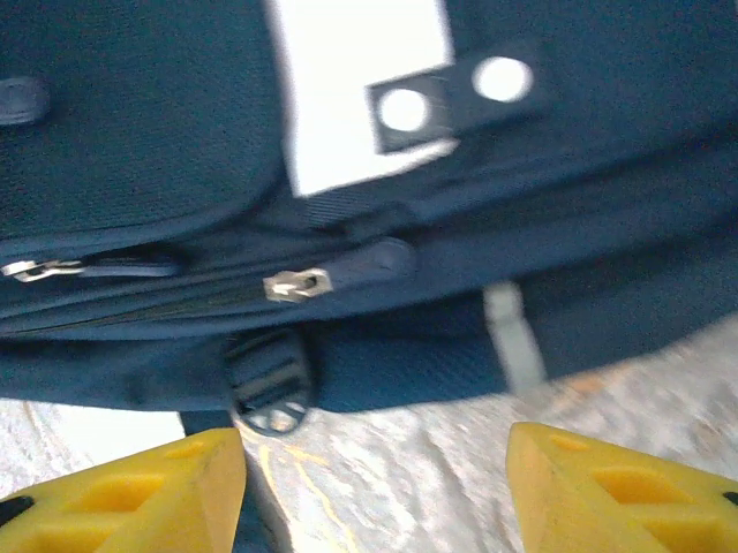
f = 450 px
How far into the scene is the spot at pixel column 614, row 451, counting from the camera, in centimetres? ~7.6 cm
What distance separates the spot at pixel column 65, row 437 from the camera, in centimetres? ~22.4 cm
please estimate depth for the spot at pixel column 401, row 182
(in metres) ~0.151 m
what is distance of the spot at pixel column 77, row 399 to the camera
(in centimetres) ~16.9 cm
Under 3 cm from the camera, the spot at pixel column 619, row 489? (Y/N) N
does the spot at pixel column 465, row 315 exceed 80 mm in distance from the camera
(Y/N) Y
